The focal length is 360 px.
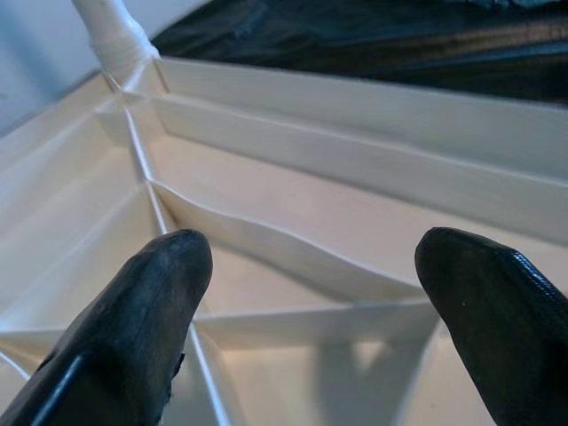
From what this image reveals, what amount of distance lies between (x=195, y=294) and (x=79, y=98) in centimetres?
24.9

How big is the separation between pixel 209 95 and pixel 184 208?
4.05 inches

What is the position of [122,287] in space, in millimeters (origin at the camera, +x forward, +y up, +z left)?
(66, -14, 30)

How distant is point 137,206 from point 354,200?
0.108m

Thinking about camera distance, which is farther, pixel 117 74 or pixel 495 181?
pixel 117 74

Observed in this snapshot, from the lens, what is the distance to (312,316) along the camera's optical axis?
0.412 ft

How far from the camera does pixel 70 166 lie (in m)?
0.240

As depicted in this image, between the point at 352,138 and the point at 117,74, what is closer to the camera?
the point at 352,138

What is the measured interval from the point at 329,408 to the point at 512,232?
9.6cm

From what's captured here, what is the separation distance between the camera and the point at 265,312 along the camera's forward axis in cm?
12.9

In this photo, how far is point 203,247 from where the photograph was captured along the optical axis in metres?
0.097

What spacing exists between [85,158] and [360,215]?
19.3 centimetres

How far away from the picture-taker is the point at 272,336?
0.133m

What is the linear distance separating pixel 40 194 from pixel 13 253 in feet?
0.170

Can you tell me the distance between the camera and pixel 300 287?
0.147 metres

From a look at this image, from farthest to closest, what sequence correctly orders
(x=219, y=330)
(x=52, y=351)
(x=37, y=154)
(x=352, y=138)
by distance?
(x=37, y=154) > (x=352, y=138) > (x=219, y=330) > (x=52, y=351)

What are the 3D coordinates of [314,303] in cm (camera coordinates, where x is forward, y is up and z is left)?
(14.0, -3.7, -1.0)

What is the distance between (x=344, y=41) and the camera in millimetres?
296

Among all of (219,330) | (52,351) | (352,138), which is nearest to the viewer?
(52,351)

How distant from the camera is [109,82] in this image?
0.280 meters

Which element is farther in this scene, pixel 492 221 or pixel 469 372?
pixel 492 221

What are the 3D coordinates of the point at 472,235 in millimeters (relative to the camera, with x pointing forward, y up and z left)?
(84, -6, -43)

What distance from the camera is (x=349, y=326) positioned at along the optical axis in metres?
0.125
